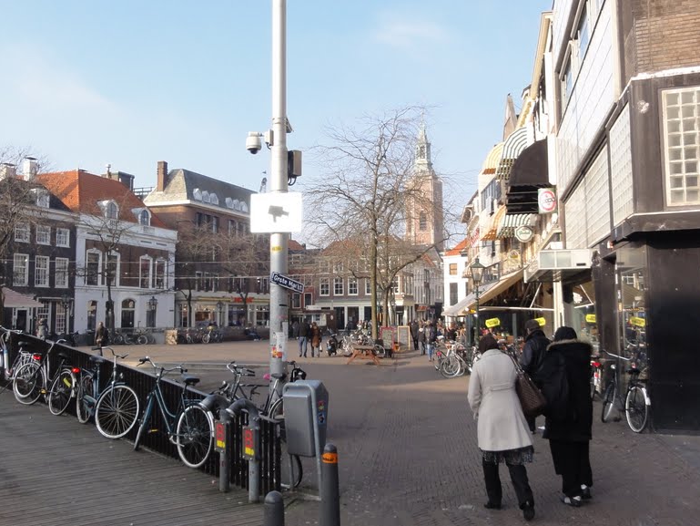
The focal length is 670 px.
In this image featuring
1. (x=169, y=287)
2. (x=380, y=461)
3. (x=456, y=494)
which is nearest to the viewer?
(x=456, y=494)

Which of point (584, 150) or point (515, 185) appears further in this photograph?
point (515, 185)

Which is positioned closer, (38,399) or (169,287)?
(38,399)

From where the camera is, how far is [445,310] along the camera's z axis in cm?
3368

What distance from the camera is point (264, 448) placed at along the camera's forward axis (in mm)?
6102

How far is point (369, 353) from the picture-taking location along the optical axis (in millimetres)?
26132

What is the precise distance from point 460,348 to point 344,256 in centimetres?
1222

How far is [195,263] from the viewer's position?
6849cm

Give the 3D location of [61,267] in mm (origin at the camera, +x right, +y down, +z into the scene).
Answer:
(-21825, 344, 51890)

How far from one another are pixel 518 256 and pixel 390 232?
575cm

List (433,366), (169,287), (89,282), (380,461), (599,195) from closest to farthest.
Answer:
(380,461)
(599,195)
(433,366)
(89,282)
(169,287)

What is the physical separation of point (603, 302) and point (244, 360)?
1711cm

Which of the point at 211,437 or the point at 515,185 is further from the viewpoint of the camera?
the point at 515,185

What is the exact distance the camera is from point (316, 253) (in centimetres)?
3880

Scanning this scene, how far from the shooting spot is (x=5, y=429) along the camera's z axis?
8922 millimetres

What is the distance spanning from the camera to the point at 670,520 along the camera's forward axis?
5.45m

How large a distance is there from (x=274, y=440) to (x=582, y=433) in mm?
2762

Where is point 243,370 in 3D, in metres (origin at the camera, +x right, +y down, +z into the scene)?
(-1.45, 1.47, 9.28)

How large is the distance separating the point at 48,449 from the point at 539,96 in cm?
2028

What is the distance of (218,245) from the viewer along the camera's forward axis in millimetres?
64522

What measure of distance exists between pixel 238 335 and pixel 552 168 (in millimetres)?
40770

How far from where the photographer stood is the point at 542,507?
19.6 feet

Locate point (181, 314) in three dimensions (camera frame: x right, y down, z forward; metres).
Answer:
(-17.37, 5.27, 70.32)
